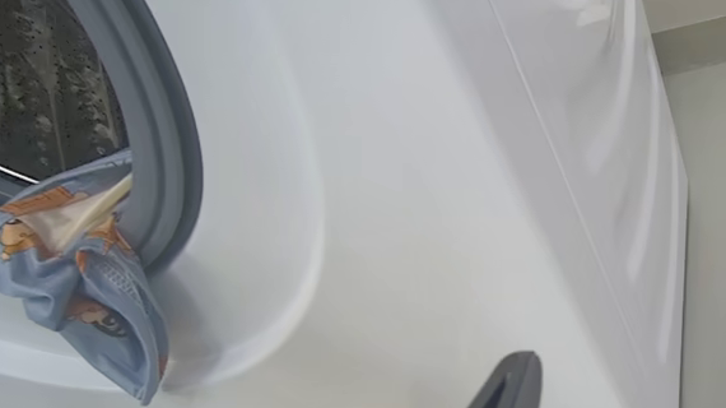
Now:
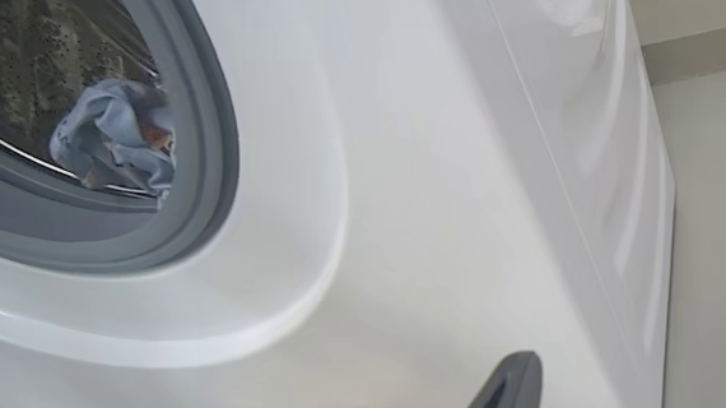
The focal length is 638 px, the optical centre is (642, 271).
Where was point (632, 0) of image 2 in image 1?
out of view
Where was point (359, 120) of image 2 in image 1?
[330, 116]
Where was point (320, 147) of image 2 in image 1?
[289, 148]
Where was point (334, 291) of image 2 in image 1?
[314, 308]
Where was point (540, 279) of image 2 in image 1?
[543, 293]
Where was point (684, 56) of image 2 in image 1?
[696, 44]
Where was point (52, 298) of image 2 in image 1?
[17, 317]
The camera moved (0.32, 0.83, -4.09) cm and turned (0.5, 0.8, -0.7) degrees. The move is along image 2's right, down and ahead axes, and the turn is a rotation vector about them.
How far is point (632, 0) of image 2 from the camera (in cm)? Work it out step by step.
In image 1: out of view, so can't triangulate
Depth by eye ≈ 106.6 cm
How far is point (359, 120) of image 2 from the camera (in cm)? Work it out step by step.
In image 1: (330, 116)
Lens distortion: small
Without the rotation = (330, 116) rotated by (-0.5, -0.8, 0.7) degrees = (321, 117)
Disparity in x = 321 - 359 = -38 px
Pixels from centre = 321 - 642 = -321 px
Depth = (focal length × move right - pixels from centre × move ahead) / disparity = (638 × 0.32 - (-321) × (-4.09)) / (-38) = (204.16 - 1312.89) / (-38) = -1108.73 / (-38) = 29.2 cm
